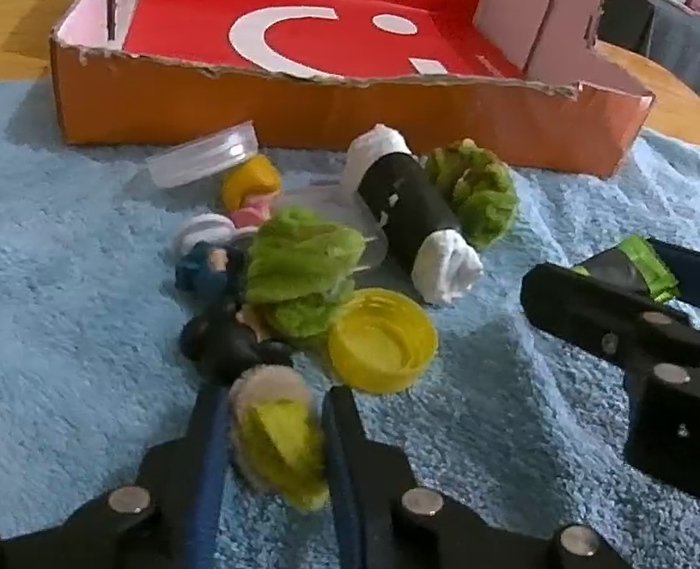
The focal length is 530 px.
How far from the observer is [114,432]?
11.8 centimetres

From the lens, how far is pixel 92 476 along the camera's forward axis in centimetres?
10.9

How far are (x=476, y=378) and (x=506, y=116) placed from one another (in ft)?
0.375

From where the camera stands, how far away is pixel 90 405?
121 millimetres

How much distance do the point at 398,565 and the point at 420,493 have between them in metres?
0.014

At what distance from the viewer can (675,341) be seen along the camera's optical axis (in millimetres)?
97

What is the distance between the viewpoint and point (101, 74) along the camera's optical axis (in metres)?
0.160

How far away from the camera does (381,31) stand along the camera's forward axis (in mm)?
331

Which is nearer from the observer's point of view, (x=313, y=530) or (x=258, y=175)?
(x=313, y=530)

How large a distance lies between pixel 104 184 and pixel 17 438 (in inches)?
3.99

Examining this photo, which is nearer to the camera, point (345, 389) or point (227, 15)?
point (345, 389)

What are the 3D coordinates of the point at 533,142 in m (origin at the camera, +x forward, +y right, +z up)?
(0.230, 0.087, 0.065)

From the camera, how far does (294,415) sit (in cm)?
11.3

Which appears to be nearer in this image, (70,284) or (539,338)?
(70,284)

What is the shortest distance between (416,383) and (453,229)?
0.155 feet

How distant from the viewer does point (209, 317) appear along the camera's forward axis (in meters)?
0.131

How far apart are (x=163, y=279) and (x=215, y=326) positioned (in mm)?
36

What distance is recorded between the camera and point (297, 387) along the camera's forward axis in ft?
0.389

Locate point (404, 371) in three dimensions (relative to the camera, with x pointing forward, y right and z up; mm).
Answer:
(143, 15, -24)

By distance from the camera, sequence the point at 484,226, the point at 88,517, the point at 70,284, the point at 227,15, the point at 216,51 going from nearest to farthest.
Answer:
the point at 88,517, the point at 70,284, the point at 484,226, the point at 216,51, the point at 227,15

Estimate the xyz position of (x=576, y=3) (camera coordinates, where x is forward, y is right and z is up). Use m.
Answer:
(0.275, 0.149, 0.171)

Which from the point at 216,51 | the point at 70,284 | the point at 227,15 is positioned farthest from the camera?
the point at 227,15

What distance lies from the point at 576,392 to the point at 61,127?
0.214 meters
